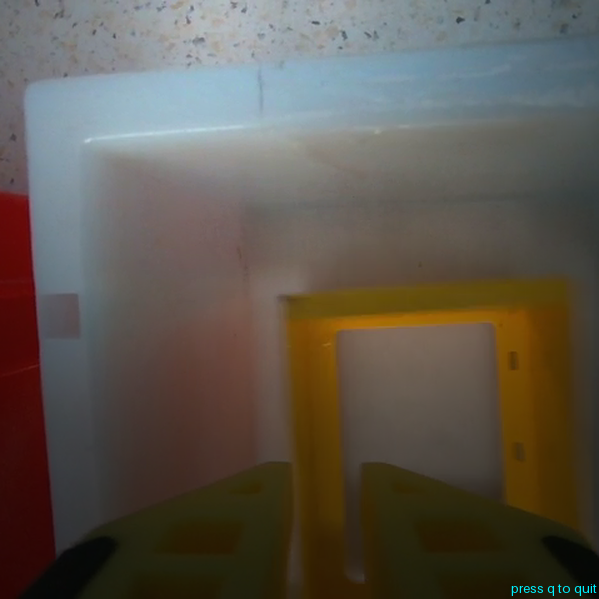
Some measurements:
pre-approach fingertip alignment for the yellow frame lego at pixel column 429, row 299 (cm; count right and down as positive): (+2.3, -2.6)
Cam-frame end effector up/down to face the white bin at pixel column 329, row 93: up
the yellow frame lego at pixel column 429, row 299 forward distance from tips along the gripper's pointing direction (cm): 2.8
